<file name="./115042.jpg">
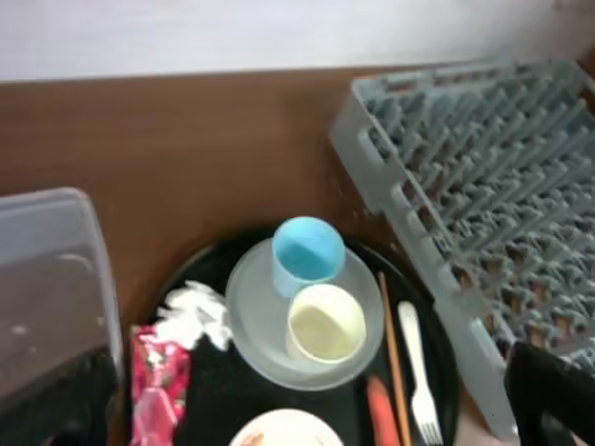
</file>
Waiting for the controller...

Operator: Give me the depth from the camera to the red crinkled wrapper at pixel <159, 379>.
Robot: 39.6 centimeters.
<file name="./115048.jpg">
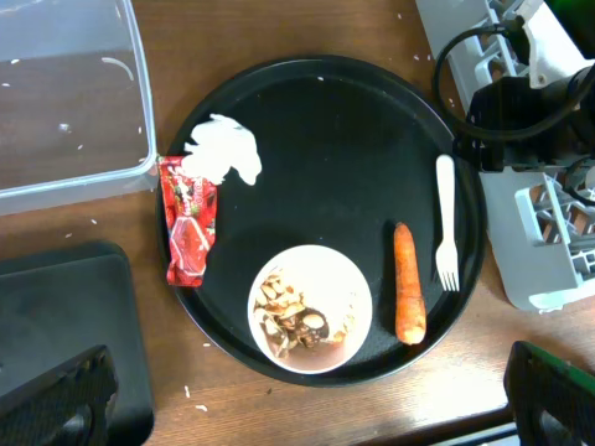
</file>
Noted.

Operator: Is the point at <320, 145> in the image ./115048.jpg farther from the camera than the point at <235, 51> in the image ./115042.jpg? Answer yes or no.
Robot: No.
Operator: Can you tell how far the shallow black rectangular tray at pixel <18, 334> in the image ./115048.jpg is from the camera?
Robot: 38.4 centimeters.
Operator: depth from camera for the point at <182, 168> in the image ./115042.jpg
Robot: 55.8 centimeters.
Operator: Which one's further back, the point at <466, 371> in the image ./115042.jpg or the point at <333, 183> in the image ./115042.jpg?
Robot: The point at <333, 183> in the image ./115042.jpg.
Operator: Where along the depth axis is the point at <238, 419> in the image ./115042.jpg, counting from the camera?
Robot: 41.1 centimeters.
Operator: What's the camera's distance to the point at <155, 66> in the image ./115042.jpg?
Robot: 62.2 centimeters.
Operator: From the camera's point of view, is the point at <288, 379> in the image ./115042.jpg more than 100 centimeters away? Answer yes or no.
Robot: No.
